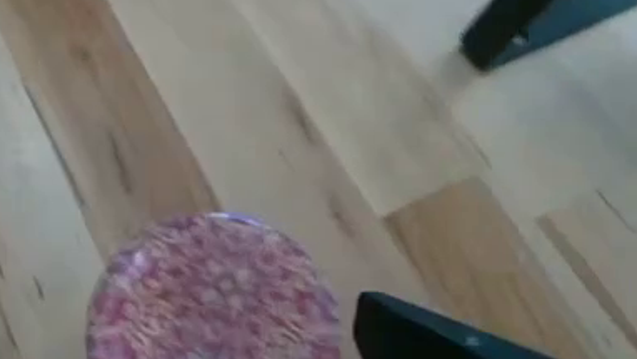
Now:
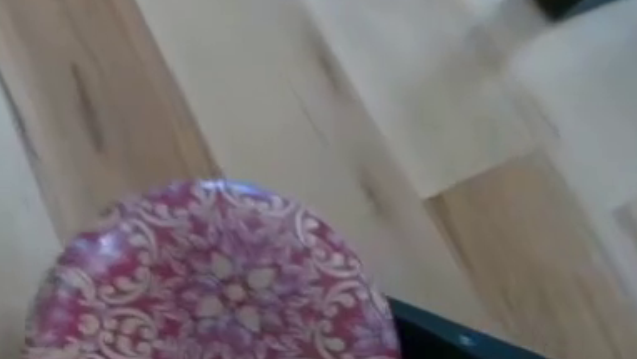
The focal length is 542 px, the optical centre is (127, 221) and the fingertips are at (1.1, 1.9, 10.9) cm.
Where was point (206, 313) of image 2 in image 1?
[207, 299]
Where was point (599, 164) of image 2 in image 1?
[523, 184]
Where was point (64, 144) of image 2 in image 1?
[102, 190]
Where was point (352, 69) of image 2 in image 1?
[319, 120]
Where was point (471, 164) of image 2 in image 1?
[418, 189]
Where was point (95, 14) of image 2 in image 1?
[122, 93]
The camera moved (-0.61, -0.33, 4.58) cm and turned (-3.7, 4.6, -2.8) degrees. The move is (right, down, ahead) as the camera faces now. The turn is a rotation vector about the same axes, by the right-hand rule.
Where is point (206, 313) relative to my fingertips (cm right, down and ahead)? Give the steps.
In image 1: (207, 299)
Lens distortion: small
Without the rotation = (207, 299) rotated by (3.7, -4.6, 2.8) degrees = (160, 266)
Shift in y = 266 - 313 = -47 px
Pixels from centre = 266 - 221 = 45 px
Depth = (focal length * move down - pixels from centre * move ahead) / shift = (542 * (-0.33) - 45 * 4.58) / (-47) = (-178.86 - 206.1) / (-47) = -384.96 / (-47) = 8.2 cm
Right of the camera = (x - centre x) * depth / focal length = (206 - 127) * 8.2 / 542 = 1.2 cm
Down from the camera = (y - centre y) * depth / focal length = (313 - 221) * 8.2 / 542 = 1.4 cm
From the fingertips = (right, down, depth) - fingertips = (1.2, 1.4, 8.2) - (1.1, 1.9, 10.9) = (0.1, -0.5, -2.7) cm
Between the fingers? maybe
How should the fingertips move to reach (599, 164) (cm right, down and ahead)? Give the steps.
In image 1: (523, 184)
Lens distortion: small
Without the rotation = (523, 184) rotated by (3.7, -4.6, 2.8) degrees = (464, 169)
Shift in x = 464 - 599 = -135 px
Pixels from centre = 464 - 127 = 337 px
Depth = (focal length * move right - pixels from centre * move ahead) / shift = (542 * (-0.61) - 337 * 4.58) / (-135) = (-330.62 - 1543.46) / (-135) = -1874.08 / (-135) = 13.9 cm
Right of the camera ≈ 12.3 cm
Down from the camera ≈ -1.5 cm
From the fingertips = (right, down, depth) - fingertips = (12.3, -1.5, 13.9) - (1.1, 1.9, 10.9) = (11.2, -3.4, 3.0) cm
Between the fingers? no
